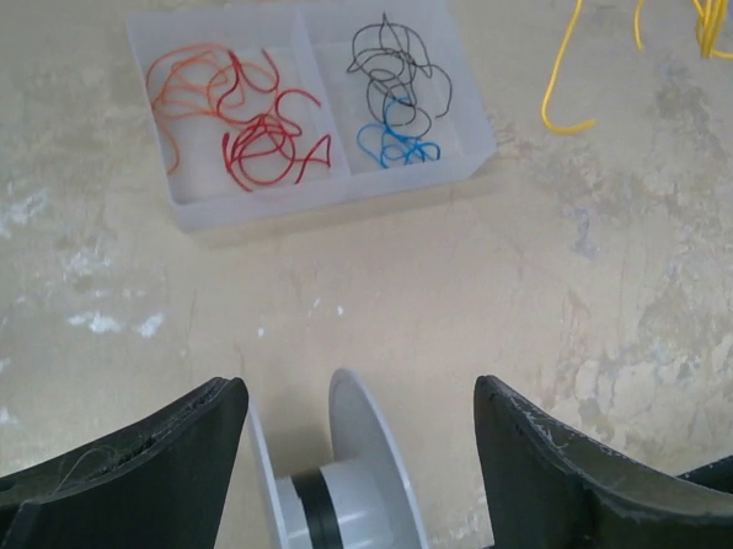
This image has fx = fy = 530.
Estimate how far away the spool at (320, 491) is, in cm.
28.7
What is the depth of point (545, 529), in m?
0.085
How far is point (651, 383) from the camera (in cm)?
54.0
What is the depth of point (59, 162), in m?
0.435
